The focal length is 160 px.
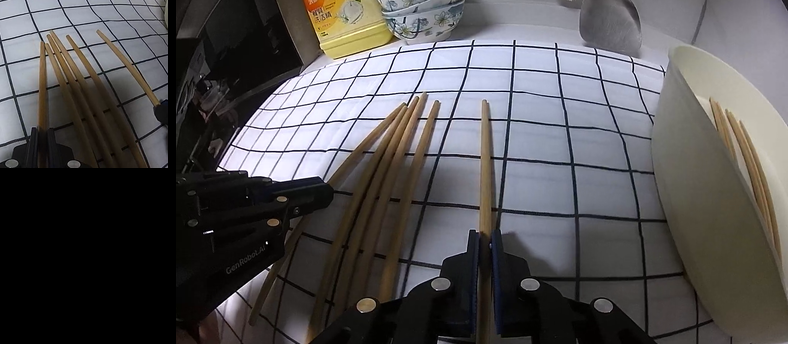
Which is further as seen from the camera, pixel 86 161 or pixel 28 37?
pixel 28 37

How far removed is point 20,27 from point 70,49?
69 millimetres

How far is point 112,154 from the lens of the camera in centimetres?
13.1

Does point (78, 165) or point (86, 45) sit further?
point (86, 45)

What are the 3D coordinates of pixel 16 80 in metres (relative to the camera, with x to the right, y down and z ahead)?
(-0.063, -0.003, 0.143)

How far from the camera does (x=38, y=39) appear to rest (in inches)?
7.01

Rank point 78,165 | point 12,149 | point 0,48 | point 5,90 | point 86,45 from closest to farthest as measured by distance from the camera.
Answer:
point 78,165
point 12,149
point 5,90
point 0,48
point 86,45

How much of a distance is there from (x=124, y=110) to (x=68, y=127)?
2.34 inches

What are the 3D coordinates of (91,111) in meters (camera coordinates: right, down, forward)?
(0.007, 0.025, 0.148)

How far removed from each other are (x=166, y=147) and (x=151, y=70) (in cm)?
9.4

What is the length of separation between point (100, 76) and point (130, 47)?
0.07 meters

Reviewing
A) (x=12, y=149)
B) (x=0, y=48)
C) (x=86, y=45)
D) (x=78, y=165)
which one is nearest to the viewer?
(x=78, y=165)

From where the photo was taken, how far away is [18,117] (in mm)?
125

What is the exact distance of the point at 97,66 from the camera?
17.6cm

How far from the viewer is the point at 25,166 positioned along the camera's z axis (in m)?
0.07

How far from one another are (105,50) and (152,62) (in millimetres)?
70

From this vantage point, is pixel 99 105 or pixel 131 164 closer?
pixel 131 164

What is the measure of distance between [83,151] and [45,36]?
13.4 centimetres

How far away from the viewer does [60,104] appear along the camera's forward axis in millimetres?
142

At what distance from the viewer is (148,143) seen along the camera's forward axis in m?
0.14

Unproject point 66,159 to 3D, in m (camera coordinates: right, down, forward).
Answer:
(-0.008, 0.042, 0.084)

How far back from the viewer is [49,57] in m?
0.17

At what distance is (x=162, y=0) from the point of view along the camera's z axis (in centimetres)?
32.4
